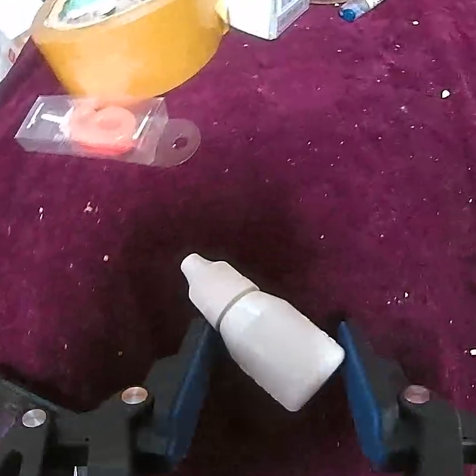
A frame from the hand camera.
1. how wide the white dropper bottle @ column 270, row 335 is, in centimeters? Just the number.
2.3
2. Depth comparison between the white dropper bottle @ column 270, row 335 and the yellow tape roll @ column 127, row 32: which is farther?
yellow tape roll
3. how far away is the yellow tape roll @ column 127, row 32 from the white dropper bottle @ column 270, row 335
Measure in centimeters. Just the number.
14.2
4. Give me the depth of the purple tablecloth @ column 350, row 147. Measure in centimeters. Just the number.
15.4
